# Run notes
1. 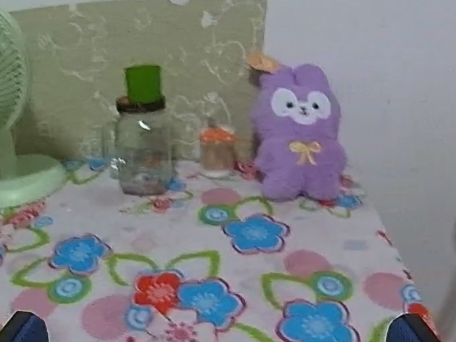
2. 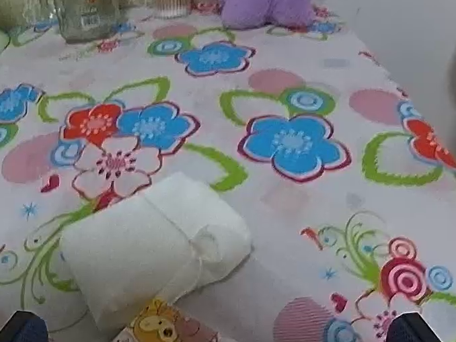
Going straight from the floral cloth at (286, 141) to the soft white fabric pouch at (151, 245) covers 0.147 meters.
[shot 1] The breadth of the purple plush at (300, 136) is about 0.124 meters.
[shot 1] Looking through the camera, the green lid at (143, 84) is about 0.543 meters away.
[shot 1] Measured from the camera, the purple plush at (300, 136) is 0.580 meters away.
